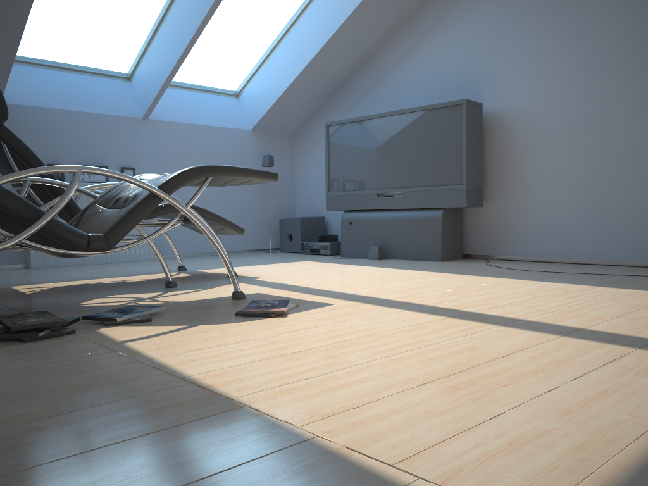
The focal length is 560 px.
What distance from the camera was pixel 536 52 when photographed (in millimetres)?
4860

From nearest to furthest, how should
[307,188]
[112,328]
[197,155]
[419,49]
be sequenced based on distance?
[112,328]
[419,49]
[197,155]
[307,188]

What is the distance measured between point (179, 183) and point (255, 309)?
79 cm

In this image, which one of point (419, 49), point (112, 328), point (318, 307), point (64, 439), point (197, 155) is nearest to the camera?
point (64, 439)

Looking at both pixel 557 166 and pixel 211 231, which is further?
pixel 557 166

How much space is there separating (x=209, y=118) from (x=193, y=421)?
18.8ft

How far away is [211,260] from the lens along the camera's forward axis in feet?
19.0

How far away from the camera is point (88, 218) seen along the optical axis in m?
2.99

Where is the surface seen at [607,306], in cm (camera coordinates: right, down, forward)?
(129, 29, 255)

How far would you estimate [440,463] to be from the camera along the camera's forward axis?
97cm

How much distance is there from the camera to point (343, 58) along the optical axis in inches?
243

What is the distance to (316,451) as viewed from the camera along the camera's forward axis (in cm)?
103

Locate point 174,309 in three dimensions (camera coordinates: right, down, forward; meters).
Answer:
(-0.72, 0.32, 2.69)

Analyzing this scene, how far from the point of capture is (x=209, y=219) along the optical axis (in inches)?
159

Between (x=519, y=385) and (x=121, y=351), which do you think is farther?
(x=121, y=351)

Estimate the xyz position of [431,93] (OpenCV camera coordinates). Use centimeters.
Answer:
(109, -151, 569)

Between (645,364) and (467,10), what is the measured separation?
15.0 ft

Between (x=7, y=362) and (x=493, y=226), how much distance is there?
14.4ft

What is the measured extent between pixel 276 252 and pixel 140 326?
15.5ft

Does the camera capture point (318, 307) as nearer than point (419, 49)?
Yes

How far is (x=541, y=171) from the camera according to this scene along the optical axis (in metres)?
4.88

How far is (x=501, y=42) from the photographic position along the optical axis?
16.7 ft

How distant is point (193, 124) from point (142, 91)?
0.67 metres
